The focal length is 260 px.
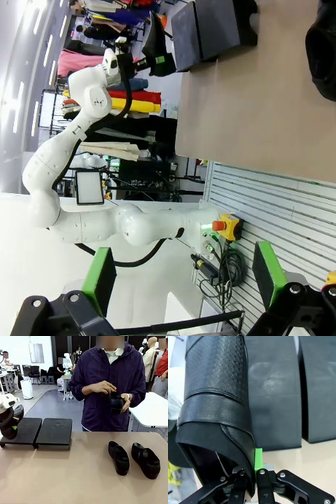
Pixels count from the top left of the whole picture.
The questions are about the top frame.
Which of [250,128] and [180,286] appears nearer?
[250,128]

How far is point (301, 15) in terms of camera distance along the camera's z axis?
51.8cm

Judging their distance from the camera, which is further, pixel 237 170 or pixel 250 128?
pixel 237 170

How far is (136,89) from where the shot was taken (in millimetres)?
2055

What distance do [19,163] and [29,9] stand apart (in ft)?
10.58

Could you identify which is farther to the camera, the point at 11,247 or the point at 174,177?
the point at 174,177

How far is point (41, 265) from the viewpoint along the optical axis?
43.24 inches

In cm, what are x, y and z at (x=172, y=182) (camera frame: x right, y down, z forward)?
(6.6, 19.1, 346.9)

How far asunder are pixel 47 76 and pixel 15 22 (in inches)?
86.60

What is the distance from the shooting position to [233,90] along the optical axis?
31.05 inches

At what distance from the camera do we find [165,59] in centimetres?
93.0

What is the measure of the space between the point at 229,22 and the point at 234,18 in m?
0.03

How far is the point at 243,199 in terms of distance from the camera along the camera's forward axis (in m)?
0.93

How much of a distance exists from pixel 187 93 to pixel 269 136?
1.863ft

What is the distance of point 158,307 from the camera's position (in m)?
2.13

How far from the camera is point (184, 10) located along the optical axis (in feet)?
2.91

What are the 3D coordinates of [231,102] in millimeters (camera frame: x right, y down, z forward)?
(199, -206, 795)

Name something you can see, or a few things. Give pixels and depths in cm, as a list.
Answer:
- stand (212, 24): 75.8 cm
